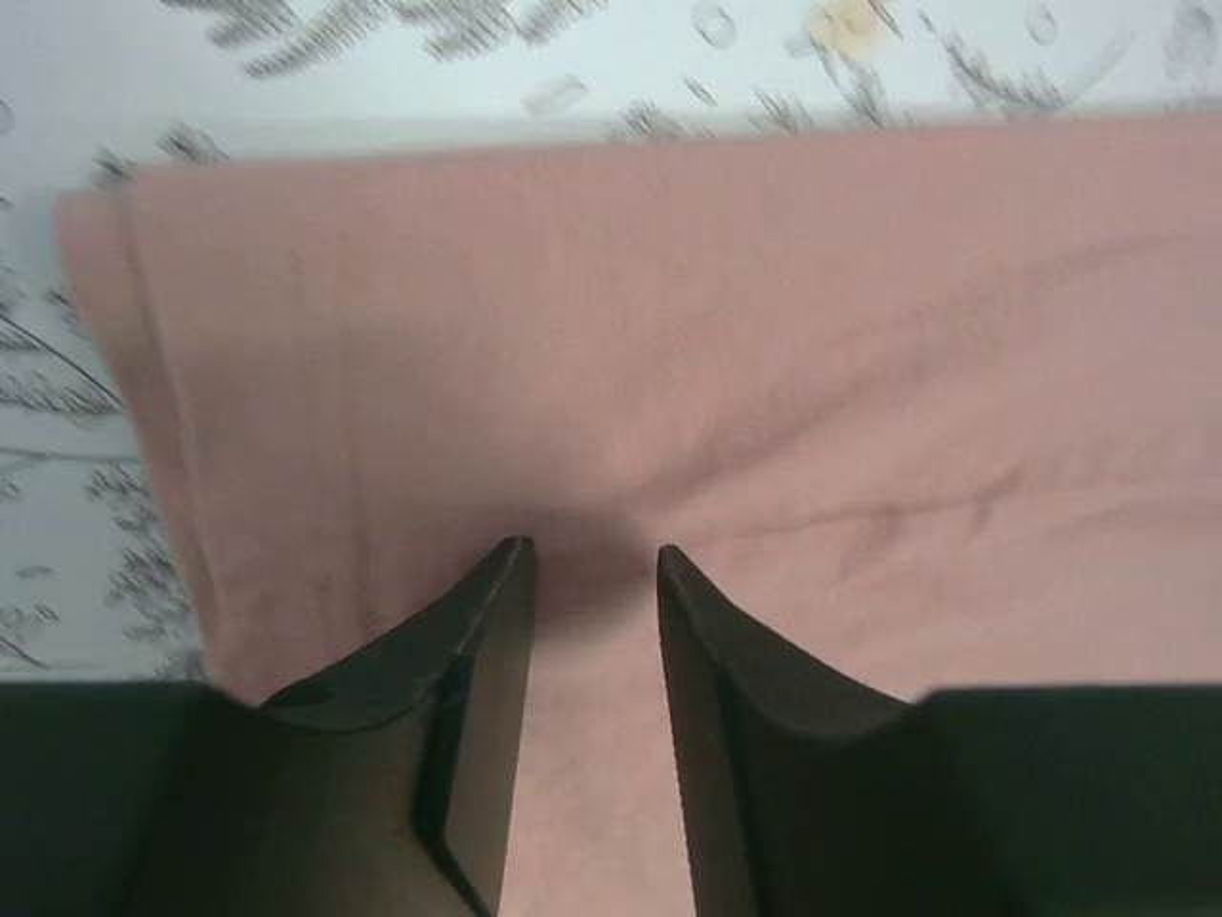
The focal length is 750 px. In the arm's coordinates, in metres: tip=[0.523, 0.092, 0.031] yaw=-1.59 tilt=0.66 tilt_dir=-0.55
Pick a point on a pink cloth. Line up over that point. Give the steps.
Pink cloth: at (902, 373)
Spot straight below the gripper: (578, 543)
Gap right in the image ~ 0.075 m
Gap up in the image ~ 0.031 m
Image right, in the arm's axes = (cos(yaw), sin(yaw)) = (cos(-1.59), sin(-1.59)) = (-0.019, -1.000)
Image up, in the arm's axes = (-sin(yaw), cos(yaw)) = (1.000, -0.019)
Move = gap right * image right + gap up * image up = 0.075 * (-0.019, -1.000) + 0.031 * (1.000, -0.019) = (0.030, -0.076) m
Target = tip + move = (0.523, 0.092) + (0.030, -0.076) = (0.553, 0.016) m
Distance to move = sqrt(0.030**2 + (-0.076)**2) = 0.082 m
Lined up to begin with (within 0.02 m)? 0.082 >= 0.02, so no
